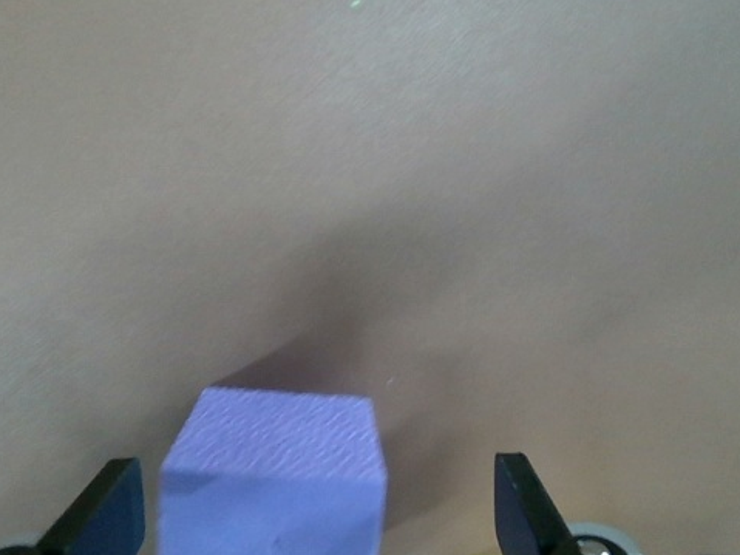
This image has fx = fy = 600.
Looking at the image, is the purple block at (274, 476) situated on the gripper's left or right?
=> left
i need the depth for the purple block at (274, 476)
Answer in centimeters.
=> around 16.3 cm
